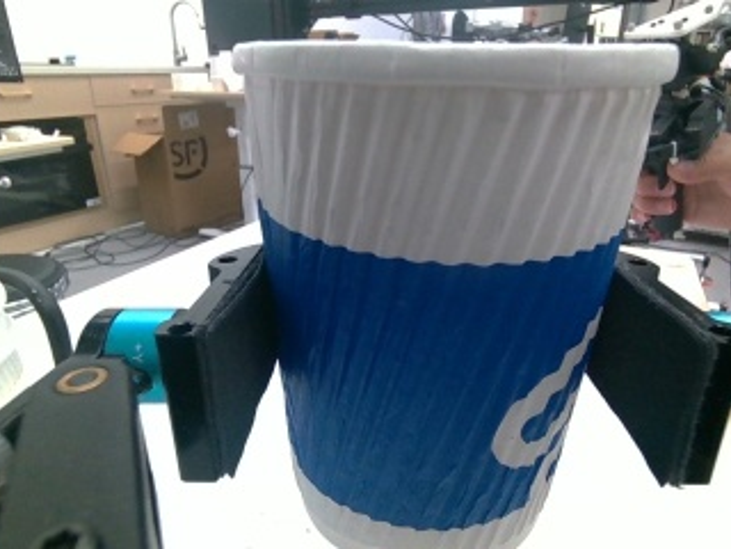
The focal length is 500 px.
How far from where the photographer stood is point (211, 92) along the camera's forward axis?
2156mm

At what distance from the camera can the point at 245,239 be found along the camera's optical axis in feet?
2.051

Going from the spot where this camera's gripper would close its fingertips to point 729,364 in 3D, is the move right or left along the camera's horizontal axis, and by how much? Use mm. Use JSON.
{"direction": "right", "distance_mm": 36}

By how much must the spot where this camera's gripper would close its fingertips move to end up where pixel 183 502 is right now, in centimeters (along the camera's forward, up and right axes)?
(13.6, -10.6, -10.4)

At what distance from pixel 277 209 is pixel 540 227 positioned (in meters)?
0.038

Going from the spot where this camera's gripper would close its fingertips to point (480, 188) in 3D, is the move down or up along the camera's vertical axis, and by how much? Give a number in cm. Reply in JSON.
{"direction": "up", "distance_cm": 1.8}

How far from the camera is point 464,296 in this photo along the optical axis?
0.217 feet

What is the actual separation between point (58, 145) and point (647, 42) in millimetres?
1612

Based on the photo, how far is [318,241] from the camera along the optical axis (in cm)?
7.0

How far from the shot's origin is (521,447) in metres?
0.080

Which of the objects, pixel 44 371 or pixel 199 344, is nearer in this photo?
pixel 199 344

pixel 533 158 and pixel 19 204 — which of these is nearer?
pixel 533 158

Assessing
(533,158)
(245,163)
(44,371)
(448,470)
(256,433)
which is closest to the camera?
(533,158)

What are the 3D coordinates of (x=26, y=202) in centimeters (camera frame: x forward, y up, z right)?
(238.6, 34.1, -160.6)

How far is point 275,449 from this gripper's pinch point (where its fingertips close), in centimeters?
20.3

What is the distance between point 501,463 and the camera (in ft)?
0.261

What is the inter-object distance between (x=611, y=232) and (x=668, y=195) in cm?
34.3

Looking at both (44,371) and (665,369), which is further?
(44,371)

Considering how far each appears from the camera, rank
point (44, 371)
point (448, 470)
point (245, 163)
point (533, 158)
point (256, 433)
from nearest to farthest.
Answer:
point (533, 158), point (448, 470), point (256, 433), point (44, 371), point (245, 163)

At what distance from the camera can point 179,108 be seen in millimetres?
2427

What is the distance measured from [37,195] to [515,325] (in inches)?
113.16

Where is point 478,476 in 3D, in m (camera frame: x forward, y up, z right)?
(0.080, -0.033, 0.018)

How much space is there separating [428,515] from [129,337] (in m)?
0.059

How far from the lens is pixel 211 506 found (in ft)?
0.810

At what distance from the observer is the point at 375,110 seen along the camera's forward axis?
58 mm

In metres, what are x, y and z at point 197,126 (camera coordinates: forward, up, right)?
(2.529, 0.746, -0.847)

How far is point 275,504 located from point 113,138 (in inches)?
112.75
